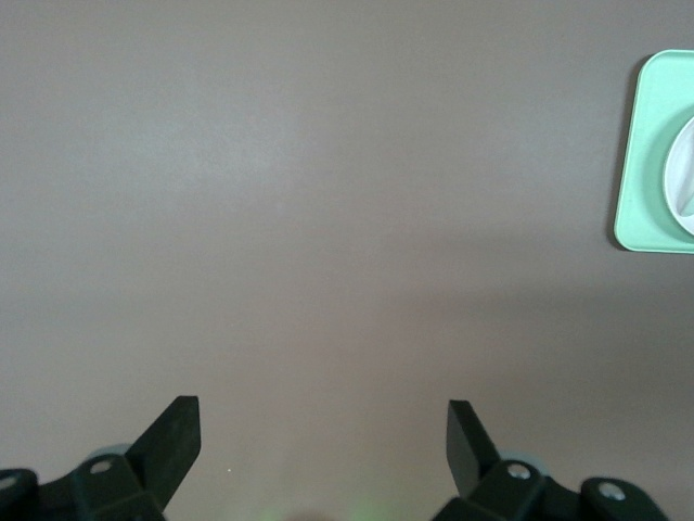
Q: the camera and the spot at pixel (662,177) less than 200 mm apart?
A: nope
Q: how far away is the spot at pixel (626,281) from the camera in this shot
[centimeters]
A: roughly 61.1 cm
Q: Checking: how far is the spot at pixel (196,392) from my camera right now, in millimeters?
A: roughly 652 mm
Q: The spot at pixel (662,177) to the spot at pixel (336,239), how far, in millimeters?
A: roughly 459 mm
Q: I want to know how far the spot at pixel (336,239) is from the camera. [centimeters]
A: roughly 60.8 cm
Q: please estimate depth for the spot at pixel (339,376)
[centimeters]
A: roughly 64.3 cm
